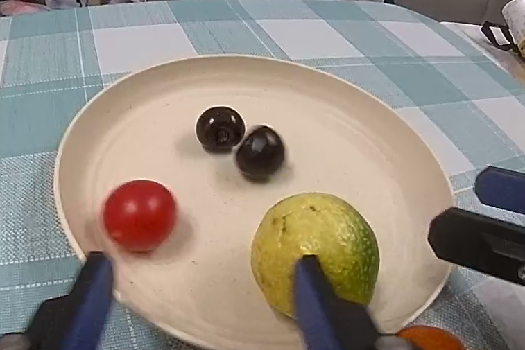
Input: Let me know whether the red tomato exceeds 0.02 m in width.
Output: Yes
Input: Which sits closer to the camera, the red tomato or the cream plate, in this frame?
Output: red tomato
